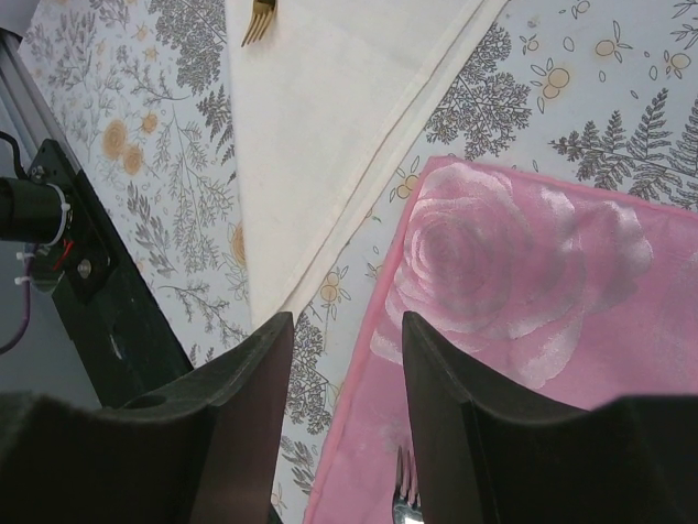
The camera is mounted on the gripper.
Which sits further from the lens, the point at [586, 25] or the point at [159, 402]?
point at [586, 25]
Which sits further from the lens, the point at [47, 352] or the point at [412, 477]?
point at [47, 352]
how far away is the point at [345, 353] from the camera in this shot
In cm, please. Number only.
28.6
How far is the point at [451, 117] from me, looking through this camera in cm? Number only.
25.8
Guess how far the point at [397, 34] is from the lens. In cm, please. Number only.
27.8
